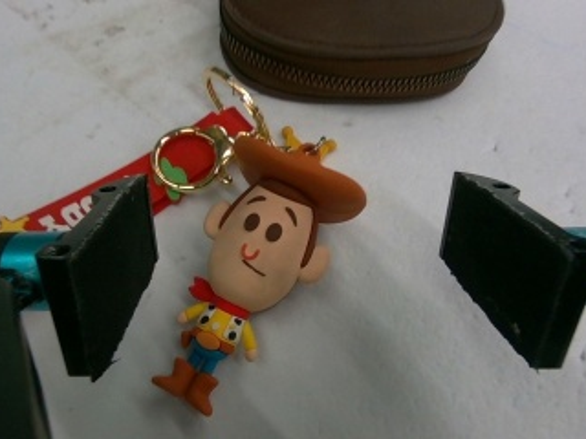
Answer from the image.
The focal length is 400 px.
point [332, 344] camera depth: 11.0 cm
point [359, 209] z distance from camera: 11.1 cm
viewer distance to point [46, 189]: 12.5 cm
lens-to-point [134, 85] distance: 15.2 cm
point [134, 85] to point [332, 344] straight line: 12.1 cm
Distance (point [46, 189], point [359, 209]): 10.0 cm
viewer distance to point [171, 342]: 10.5 cm
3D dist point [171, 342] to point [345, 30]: 11.5 cm
